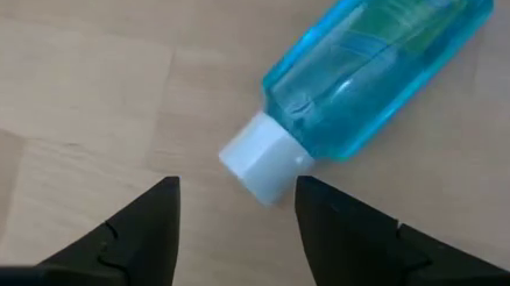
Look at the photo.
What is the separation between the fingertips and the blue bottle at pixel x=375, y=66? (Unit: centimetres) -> 5
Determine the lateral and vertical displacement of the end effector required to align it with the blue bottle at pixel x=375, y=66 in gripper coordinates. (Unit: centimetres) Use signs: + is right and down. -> (4, -3)
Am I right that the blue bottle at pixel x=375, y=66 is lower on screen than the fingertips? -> no
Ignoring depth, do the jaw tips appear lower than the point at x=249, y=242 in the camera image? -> no
